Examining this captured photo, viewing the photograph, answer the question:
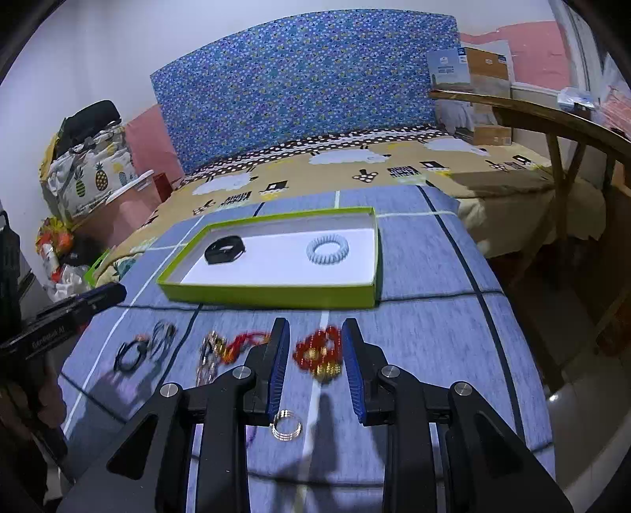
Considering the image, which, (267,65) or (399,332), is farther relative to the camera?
(267,65)

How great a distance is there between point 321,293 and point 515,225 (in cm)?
61.8

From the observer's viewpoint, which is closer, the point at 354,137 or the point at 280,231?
the point at 280,231

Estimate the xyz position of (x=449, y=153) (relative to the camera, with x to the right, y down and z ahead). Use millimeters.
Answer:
(550, -451, 801)

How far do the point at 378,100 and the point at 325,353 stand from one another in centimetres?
144.3

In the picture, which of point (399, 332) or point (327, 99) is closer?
point (399, 332)

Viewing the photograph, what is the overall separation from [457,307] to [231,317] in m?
0.23

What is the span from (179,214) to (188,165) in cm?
84.5

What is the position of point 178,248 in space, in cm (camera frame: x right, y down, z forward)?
(-26.4, -3.3, 42.3)

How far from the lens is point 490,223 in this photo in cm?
49.3

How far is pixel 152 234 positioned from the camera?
27.05 inches

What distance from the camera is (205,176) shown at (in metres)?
1.16

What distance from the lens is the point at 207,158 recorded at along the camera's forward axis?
4.470ft

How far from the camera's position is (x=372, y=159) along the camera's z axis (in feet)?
2.80

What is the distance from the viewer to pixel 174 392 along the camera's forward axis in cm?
6.2

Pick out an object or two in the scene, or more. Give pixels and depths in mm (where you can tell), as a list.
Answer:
- pale blue coiled ring (328, 249)
- shallow green tray (268, 296): 237 mm
- red bead bracelet (319, 351)
- black bracelet (224, 249)
- coiled gold ring (287, 429)
- red-gold chain (236, 343)

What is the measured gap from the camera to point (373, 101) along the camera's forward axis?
3.743 feet

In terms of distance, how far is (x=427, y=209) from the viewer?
344 millimetres
